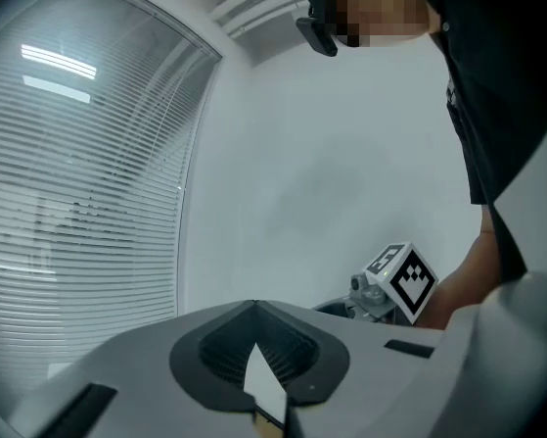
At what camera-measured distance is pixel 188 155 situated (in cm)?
59.7

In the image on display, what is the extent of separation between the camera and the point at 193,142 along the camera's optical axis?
615mm

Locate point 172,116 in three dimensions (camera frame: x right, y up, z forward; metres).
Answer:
(-0.446, 0.481, 0.512)

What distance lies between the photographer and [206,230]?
0.685 metres

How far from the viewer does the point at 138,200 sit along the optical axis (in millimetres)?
403

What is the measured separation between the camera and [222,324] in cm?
6.3

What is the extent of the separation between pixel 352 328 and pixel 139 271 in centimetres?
62.1

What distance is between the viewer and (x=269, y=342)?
7.9 centimetres

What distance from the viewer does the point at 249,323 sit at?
0.085 meters

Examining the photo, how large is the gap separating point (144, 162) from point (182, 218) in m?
0.277

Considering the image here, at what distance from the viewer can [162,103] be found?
0.458 metres

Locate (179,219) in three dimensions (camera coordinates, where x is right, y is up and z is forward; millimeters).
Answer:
(-402, 0, 561)

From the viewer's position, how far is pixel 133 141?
1.234 feet

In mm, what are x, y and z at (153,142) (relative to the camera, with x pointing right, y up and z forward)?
(-471, 316, 446)
